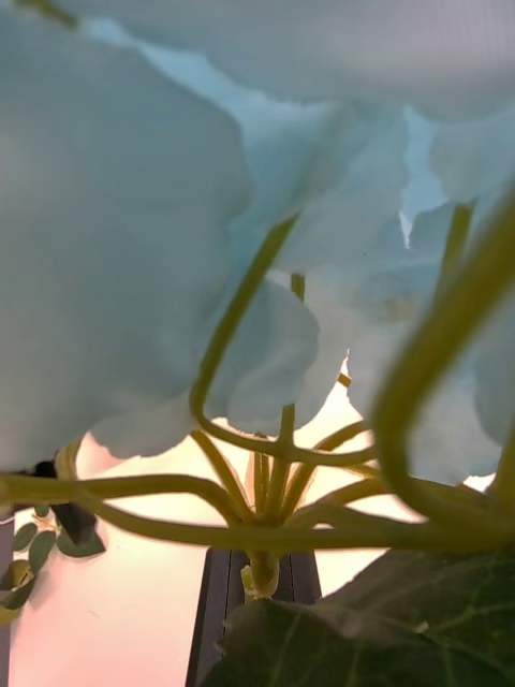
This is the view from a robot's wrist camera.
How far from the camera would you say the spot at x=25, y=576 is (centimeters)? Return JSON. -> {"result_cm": 52.7}
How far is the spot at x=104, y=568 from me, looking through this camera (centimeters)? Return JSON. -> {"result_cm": 51.3}
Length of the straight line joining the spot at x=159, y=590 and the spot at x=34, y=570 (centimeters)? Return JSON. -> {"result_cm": 18.3}
